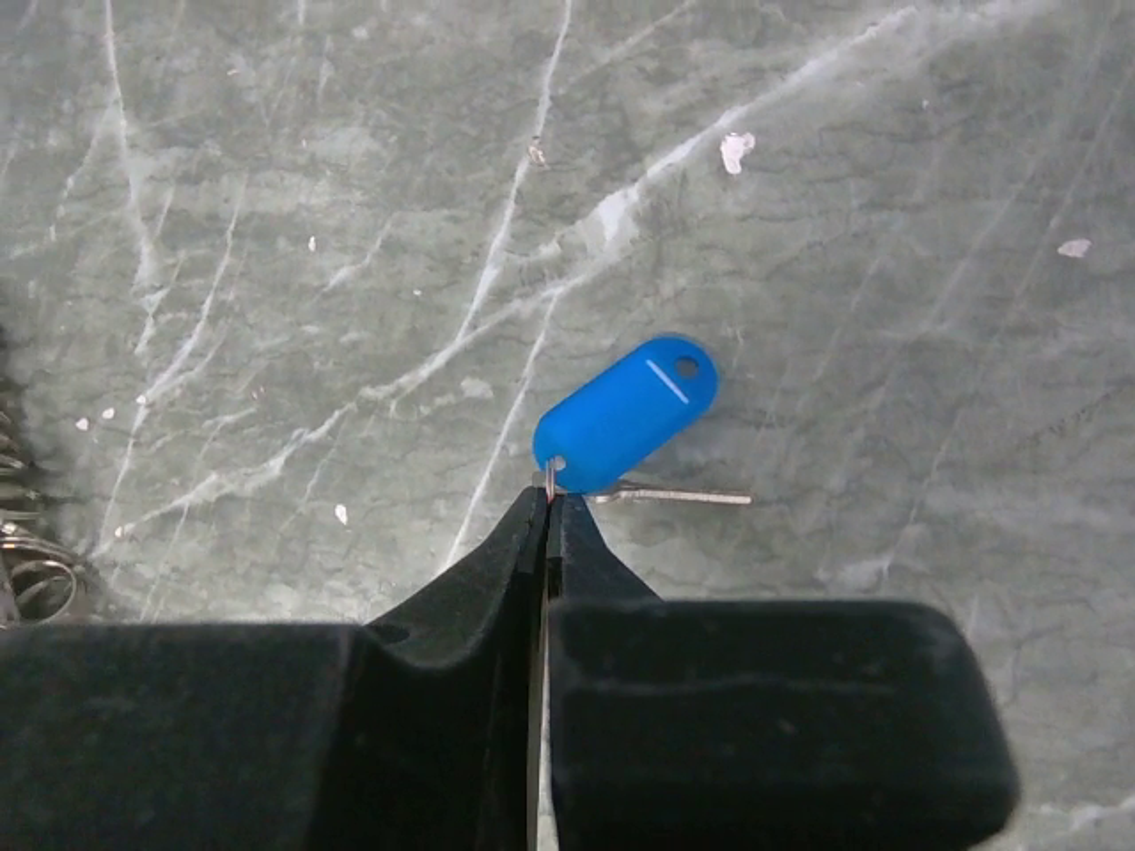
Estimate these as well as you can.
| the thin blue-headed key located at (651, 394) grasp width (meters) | 0.02 |
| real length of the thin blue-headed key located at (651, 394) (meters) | 0.04 |
